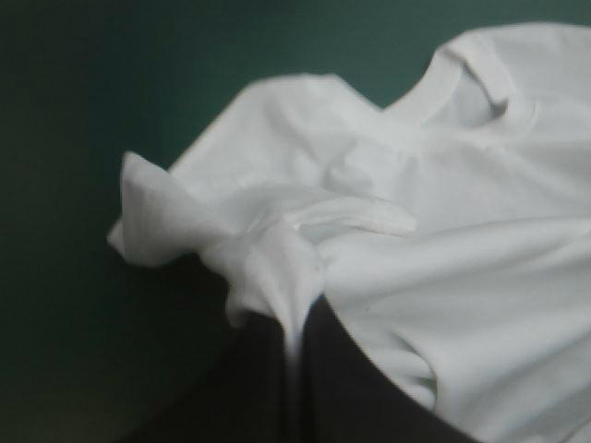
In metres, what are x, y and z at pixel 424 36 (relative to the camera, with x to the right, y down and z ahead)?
(0.110, -0.135, 0.382)

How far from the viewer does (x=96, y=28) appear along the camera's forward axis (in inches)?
14.78

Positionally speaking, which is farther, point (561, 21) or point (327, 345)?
point (561, 21)

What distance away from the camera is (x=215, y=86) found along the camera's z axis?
1.195 feet

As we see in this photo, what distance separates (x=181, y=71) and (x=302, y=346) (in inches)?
12.53

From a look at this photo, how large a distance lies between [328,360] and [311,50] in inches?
13.03

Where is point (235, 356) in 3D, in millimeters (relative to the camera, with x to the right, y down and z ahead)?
(-10, 29, 83)

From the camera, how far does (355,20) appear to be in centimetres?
38.5

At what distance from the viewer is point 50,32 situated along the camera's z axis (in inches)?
14.68

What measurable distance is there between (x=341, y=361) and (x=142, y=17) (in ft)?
1.221

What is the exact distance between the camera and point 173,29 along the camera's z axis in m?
0.378

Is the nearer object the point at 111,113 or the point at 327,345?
the point at 327,345

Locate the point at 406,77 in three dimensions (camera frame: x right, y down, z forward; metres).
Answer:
(0.092, -0.097, 0.369)

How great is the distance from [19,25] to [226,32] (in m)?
0.167

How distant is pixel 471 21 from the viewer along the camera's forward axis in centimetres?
38.7

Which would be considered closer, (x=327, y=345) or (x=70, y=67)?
(x=327, y=345)

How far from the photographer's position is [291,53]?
374 mm

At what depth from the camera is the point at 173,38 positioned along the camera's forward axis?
37.6 cm

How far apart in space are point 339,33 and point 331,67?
3.3 cm

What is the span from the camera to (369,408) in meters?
0.067

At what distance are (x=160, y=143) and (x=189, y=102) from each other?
1.60 inches
